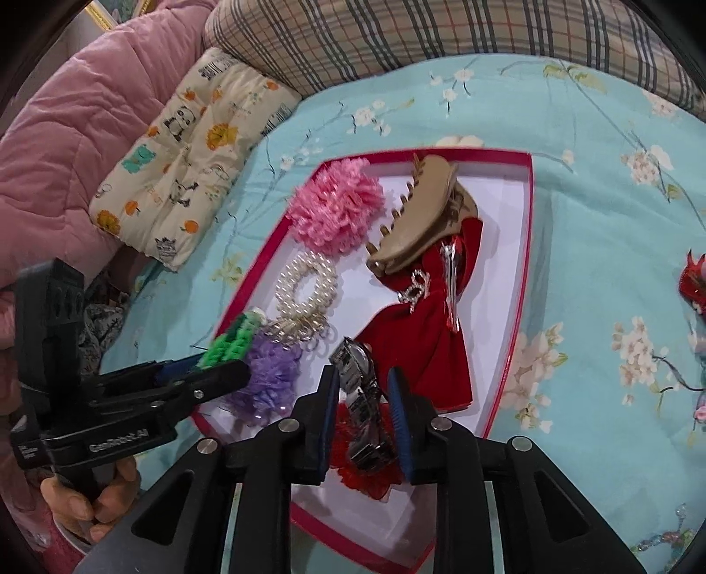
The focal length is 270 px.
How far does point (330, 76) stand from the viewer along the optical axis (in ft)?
1.16

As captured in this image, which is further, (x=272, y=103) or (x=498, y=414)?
(x=272, y=103)

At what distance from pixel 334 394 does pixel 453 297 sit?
8.6cm

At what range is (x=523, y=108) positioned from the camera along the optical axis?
0.18 metres

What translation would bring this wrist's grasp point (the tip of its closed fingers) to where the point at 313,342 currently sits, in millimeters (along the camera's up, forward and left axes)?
(7, 66, 34)

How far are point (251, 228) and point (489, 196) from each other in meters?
0.27

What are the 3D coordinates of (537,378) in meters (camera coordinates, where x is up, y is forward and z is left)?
(-0.041, 0.120, -0.097)

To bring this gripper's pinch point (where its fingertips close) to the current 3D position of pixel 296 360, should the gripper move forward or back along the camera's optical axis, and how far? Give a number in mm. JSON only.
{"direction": "forward", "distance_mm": 60}

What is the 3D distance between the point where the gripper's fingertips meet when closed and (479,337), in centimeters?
7.2

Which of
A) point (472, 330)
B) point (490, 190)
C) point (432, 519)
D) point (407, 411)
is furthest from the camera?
point (490, 190)

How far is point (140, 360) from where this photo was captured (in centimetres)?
30.7

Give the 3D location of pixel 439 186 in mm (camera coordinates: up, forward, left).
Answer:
(79, 169, -55)

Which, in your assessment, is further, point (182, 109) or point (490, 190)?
point (182, 109)

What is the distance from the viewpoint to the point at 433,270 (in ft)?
0.52

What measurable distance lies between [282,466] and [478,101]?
329mm

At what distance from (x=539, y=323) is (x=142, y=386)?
0.27 meters

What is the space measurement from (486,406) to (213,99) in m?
0.61

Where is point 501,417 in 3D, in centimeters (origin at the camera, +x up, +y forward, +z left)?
(-6.1, 12.1, -7.6)

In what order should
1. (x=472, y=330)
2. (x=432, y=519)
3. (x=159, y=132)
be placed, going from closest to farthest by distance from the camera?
(x=432, y=519), (x=472, y=330), (x=159, y=132)

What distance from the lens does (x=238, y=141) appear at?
403 millimetres

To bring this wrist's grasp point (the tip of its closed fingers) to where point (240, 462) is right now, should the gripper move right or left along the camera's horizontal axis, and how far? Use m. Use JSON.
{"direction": "left", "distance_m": 0.036}

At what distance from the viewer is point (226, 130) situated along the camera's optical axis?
399 millimetres

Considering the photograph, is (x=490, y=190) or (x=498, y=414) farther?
(x=490, y=190)

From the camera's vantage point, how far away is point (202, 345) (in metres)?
0.25

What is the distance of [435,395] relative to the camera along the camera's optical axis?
0.13 meters

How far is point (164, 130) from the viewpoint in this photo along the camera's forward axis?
32.5cm

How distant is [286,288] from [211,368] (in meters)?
0.10
